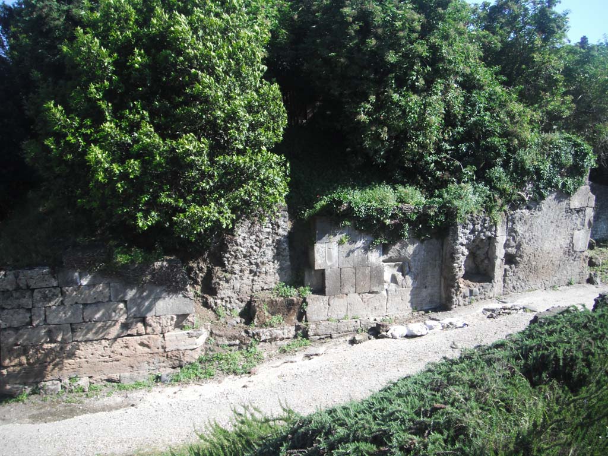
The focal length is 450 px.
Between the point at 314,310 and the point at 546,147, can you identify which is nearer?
the point at 314,310

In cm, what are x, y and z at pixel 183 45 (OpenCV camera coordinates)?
(-194, -294, 721)

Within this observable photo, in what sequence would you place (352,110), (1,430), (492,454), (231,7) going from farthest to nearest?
(352,110) → (231,7) → (1,430) → (492,454)

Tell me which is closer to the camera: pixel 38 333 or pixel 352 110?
pixel 38 333

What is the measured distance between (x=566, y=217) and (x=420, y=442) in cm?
1093

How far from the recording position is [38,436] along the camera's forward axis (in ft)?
21.5

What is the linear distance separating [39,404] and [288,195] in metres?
5.93

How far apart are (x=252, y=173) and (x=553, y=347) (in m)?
5.22

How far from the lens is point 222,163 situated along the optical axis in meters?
7.43

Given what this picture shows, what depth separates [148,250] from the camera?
821 centimetres

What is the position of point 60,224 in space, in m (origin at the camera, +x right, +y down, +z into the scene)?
(-4.53, -0.07, 8.34)

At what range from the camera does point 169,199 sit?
7117mm

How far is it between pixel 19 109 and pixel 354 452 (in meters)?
10.5

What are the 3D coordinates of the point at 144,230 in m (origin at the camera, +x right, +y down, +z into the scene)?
(-2.78, 0.04, 7.80)

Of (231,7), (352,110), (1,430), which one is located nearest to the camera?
(1,430)

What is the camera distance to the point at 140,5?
307 inches

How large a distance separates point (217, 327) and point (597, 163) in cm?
1434

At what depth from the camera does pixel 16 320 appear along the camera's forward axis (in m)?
7.38

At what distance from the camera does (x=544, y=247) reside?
11.8 m

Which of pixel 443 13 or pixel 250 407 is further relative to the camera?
pixel 443 13

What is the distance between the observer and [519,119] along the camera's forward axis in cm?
1121

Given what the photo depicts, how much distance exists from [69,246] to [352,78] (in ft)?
22.1

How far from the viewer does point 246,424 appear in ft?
16.4
